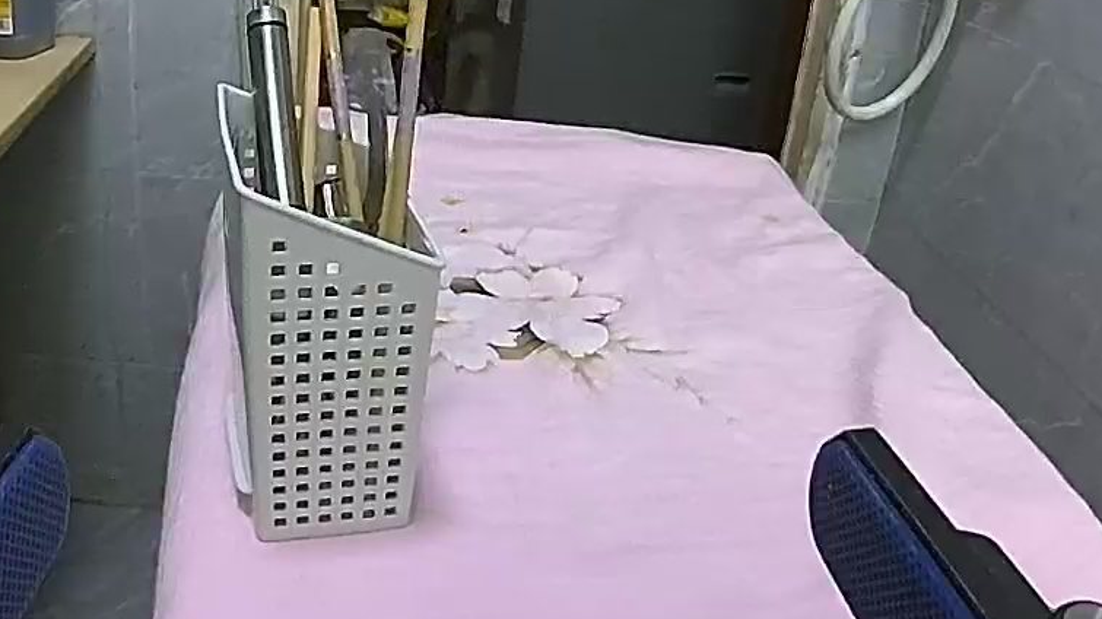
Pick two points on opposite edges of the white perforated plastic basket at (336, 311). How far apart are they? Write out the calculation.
True size ≈ 7.4 cm
Opposite edges: (233, 313), (436, 302)
Apparent size = sqrt((436 - 233)^2 + (313 - 302)^2) = 203 px
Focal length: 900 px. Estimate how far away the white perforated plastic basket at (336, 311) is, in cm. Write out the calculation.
Distance from the camera = focal length * true size / apparent size = 900 * 7.4 / 203 = 32.8 cm
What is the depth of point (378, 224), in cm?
39.5
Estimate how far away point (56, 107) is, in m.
1.029
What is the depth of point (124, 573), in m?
1.152
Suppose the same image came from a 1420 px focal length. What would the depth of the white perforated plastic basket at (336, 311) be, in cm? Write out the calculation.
Distance from the camera = focal length * true size / apparent size = 1420 * 7.4 / 203 = 51.8 cm
